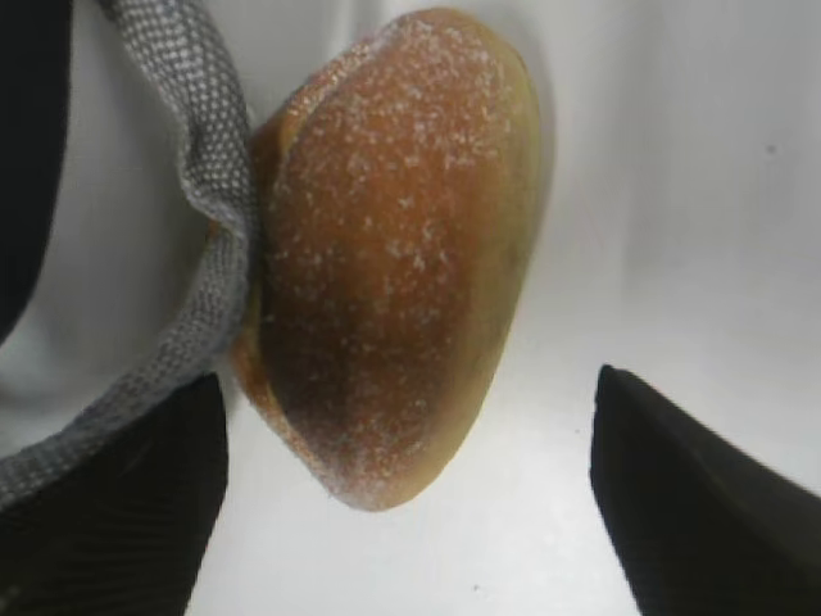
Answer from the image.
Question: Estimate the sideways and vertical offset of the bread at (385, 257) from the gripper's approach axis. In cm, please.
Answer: Left 0.4 centimeters / up 2.7 centimeters.

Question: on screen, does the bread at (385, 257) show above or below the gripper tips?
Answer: Above.

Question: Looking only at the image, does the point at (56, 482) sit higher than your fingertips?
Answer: No.

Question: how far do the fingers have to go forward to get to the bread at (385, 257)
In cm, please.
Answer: 1.5 centimeters.

